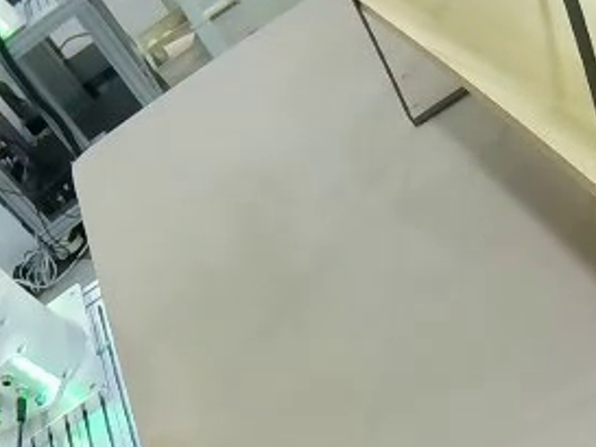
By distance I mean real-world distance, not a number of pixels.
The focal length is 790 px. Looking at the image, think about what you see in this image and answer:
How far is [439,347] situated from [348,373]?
3.18 inches

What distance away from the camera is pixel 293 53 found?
1044 mm

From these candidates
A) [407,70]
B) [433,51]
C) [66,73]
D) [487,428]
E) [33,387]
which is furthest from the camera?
[66,73]

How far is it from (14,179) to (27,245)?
0.754ft

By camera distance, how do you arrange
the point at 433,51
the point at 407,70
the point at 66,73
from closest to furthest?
the point at 433,51 < the point at 407,70 < the point at 66,73

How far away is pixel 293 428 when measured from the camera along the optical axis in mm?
632

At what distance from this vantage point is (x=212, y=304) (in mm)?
781

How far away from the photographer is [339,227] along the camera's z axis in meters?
0.770

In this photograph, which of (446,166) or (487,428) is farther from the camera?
(446,166)

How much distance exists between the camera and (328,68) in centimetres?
97.7

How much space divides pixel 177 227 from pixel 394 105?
280 millimetres

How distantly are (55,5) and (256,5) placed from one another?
1.287 metres

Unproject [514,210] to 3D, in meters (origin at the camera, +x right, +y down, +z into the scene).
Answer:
(0.191, -0.014, 0.681)

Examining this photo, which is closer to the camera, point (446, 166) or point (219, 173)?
point (446, 166)

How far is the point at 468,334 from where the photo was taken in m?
0.615

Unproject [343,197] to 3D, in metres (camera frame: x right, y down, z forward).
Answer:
(0.046, -0.027, 0.798)

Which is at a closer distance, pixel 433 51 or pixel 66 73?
pixel 433 51

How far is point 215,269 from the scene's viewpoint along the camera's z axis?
2.670ft

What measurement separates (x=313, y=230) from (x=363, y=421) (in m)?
0.237

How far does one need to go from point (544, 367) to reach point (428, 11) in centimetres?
31.1

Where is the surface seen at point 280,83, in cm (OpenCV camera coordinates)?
(-2.3, -18.0, 100.5)

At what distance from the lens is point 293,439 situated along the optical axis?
24.54 inches

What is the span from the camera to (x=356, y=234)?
753mm
